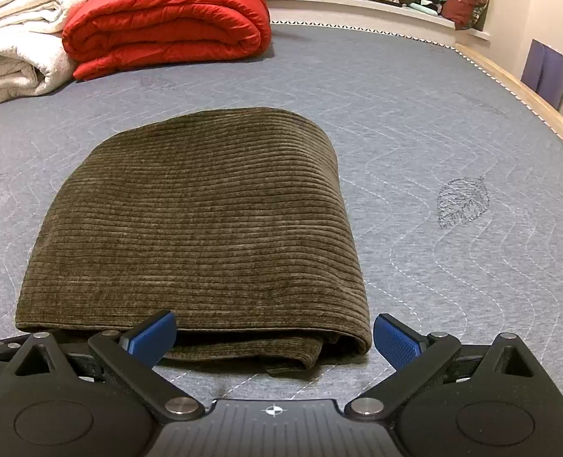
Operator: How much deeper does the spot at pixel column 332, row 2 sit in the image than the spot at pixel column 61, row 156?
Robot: 573mm
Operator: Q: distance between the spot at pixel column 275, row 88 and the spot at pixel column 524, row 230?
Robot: 521mm
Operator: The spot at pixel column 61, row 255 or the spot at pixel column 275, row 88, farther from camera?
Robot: the spot at pixel column 275, row 88
